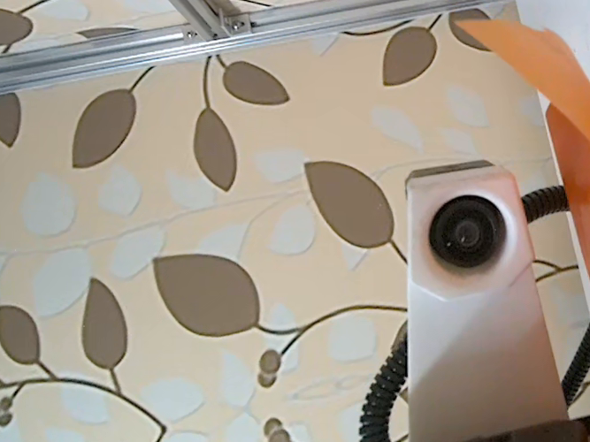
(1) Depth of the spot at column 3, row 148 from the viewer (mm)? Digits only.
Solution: 1003
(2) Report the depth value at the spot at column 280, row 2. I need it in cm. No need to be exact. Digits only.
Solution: 88
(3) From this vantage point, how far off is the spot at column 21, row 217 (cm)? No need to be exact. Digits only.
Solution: 97
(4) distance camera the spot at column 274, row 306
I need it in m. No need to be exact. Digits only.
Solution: 0.85
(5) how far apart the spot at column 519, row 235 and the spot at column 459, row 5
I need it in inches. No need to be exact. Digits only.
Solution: 30
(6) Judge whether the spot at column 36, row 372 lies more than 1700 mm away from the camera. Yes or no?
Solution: no
